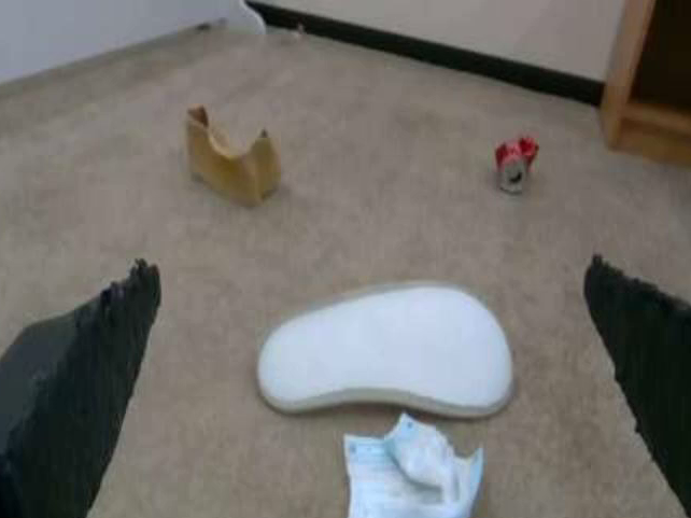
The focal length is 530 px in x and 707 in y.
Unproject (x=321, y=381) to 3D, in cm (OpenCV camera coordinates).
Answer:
(-2.3, 8.6, 48.8)

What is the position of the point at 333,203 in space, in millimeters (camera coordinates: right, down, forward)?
(-20, -66, 830)

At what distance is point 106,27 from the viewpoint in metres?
1.195

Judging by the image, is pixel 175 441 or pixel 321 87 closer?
pixel 175 441

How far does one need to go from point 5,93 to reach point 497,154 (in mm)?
938

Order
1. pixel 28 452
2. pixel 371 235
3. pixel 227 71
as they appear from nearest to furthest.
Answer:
pixel 28 452 < pixel 371 235 < pixel 227 71

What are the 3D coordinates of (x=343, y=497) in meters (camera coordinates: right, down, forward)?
(-0.001, 0.147, 0.426)

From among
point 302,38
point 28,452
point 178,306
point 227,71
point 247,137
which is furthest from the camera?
point 302,38

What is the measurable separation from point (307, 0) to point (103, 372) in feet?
5.534

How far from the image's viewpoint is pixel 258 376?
501 millimetres

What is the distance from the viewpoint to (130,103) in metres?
1.044

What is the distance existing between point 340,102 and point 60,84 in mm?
590

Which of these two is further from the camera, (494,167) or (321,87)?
(321,87)

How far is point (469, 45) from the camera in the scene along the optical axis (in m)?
1.528

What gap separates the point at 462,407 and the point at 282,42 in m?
1.256

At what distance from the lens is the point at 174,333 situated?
552 millimetres

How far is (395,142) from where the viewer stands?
3.472 ft

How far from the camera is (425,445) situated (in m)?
0.451

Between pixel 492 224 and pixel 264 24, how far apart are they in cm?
113.6

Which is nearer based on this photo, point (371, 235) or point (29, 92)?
point (371, 235)

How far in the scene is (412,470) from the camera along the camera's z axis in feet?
1.413

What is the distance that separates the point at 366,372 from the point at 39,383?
0.430m

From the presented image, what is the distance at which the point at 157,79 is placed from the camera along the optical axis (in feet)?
3.864
